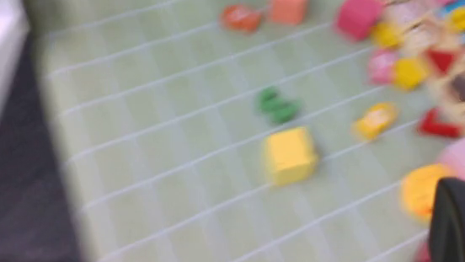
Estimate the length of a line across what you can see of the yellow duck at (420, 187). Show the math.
Actual span ≈ 4.9 cm
Endpoints: (409, 213), (431, 164)
Apparent span = √((431 − 409)² + (213 − 164)²) = 54 px
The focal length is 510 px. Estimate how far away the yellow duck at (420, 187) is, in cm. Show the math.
Distance = focal length × actual span / apparent span = 510 × 4.9 / 54 = 46.3 cm
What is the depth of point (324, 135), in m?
0.481
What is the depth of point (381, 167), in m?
0.469
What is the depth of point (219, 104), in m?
0.488
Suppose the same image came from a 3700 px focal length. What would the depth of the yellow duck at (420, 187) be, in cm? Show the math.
Distance = focal length × actual span / apparent span = 3700 × 4.9 / 54 = 335.7 cm
